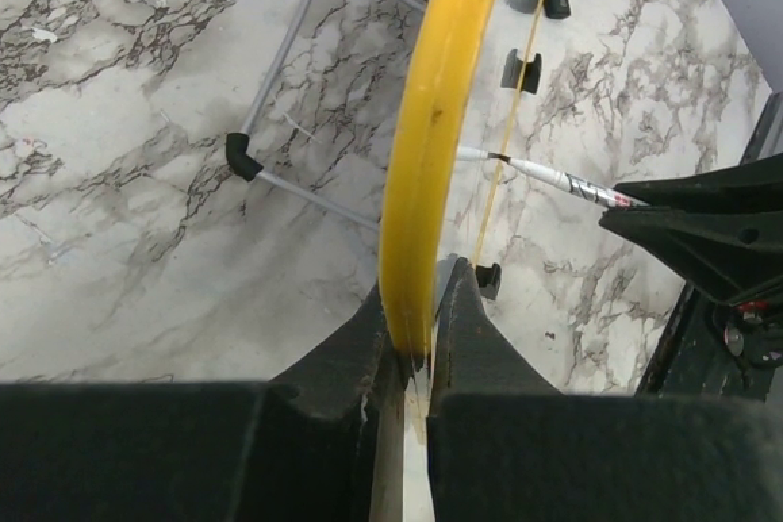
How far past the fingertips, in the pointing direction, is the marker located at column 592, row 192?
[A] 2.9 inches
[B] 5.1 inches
B
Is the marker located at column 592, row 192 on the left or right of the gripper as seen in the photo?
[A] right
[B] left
A
